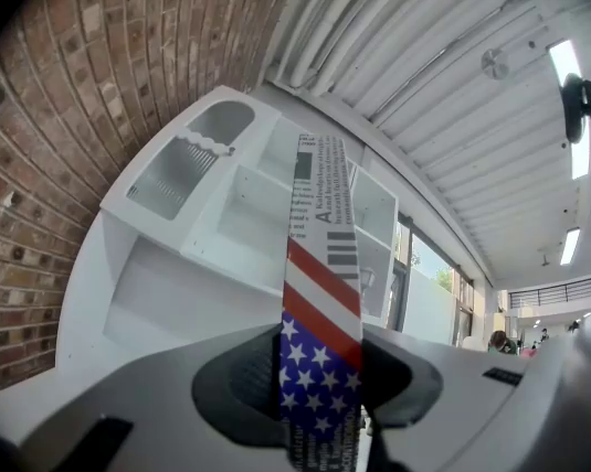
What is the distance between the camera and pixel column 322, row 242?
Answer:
0.100 metres
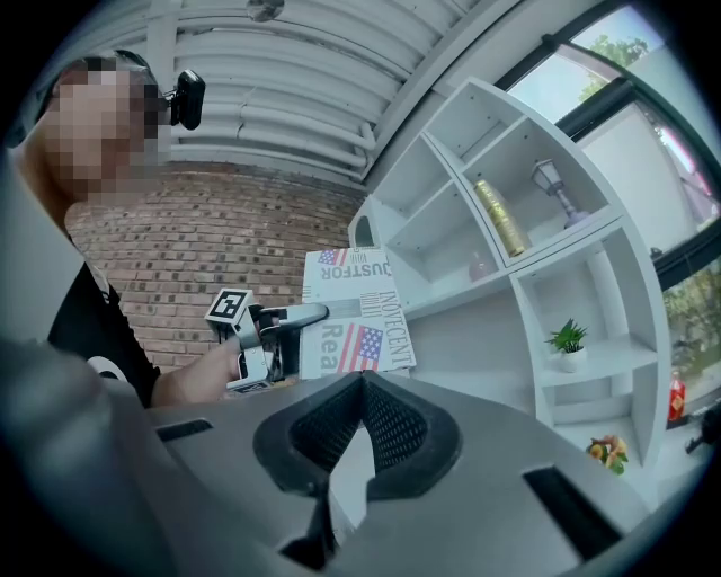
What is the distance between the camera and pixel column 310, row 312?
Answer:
0.254 metres
